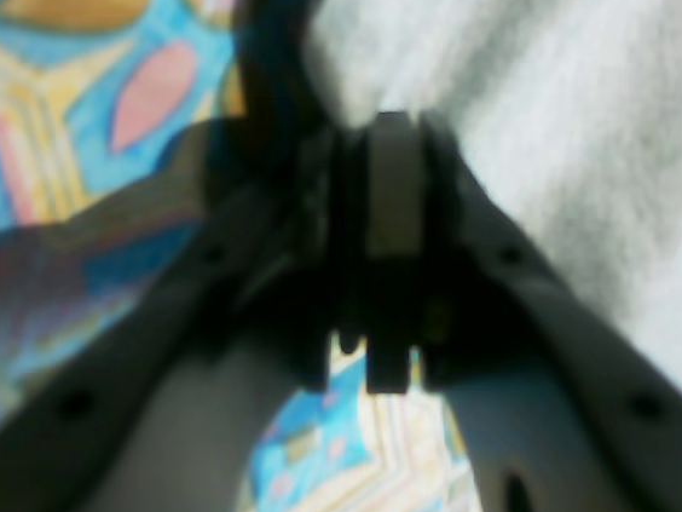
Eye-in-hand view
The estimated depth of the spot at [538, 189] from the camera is 15.1 cm.
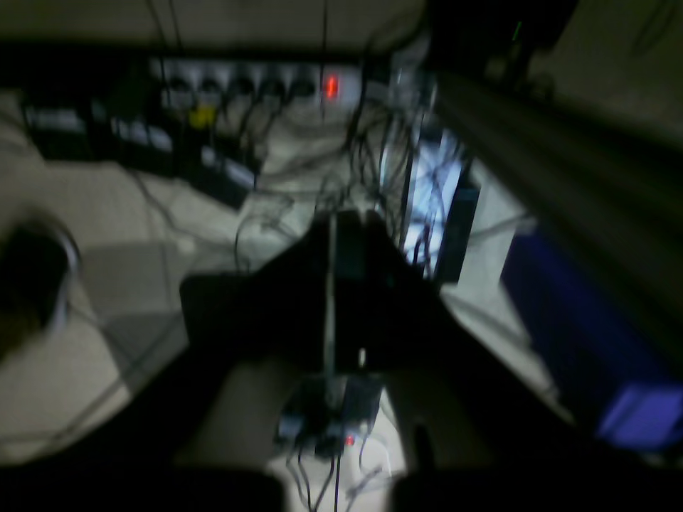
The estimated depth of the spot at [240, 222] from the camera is 77.1 cm.
